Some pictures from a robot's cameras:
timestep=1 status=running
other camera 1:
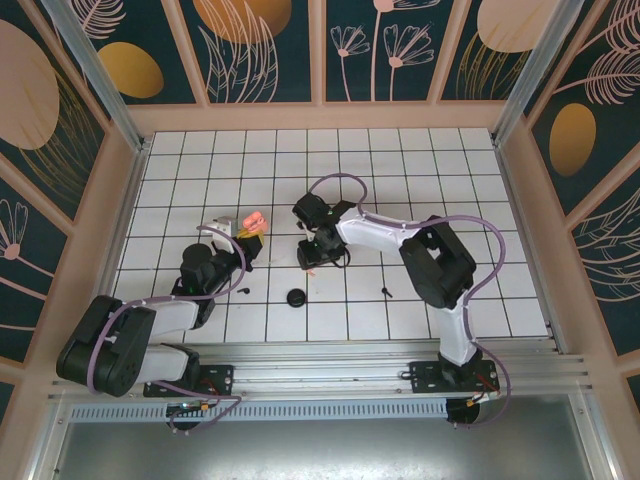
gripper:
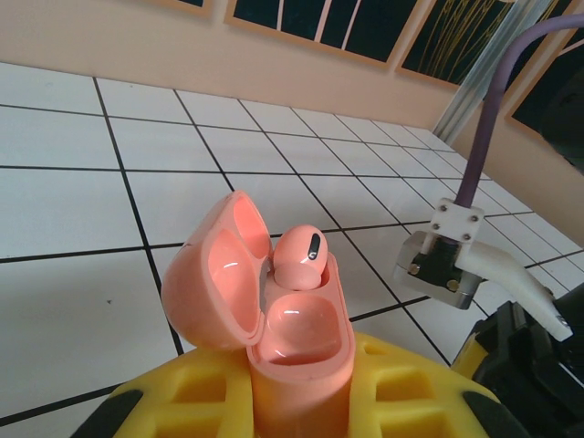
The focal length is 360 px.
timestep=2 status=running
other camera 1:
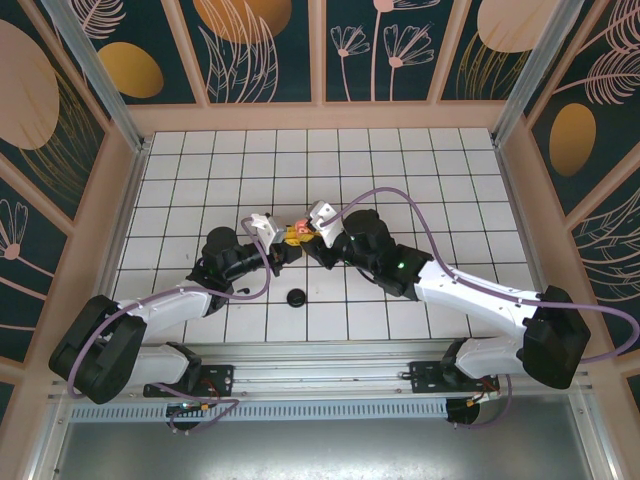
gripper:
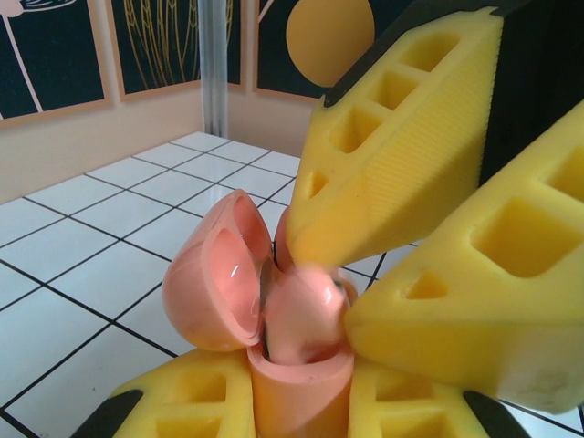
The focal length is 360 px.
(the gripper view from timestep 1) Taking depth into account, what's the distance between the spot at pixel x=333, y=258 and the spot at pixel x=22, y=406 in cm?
17.3

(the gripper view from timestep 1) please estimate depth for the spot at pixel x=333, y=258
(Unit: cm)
10.4

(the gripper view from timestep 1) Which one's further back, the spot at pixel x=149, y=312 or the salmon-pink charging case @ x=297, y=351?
spot at pixel x=149, y=312

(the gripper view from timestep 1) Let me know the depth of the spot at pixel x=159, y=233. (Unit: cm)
28.7

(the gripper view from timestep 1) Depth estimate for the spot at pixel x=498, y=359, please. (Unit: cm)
15.7

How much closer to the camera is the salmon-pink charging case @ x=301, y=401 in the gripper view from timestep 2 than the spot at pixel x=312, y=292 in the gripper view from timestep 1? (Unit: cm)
2.1

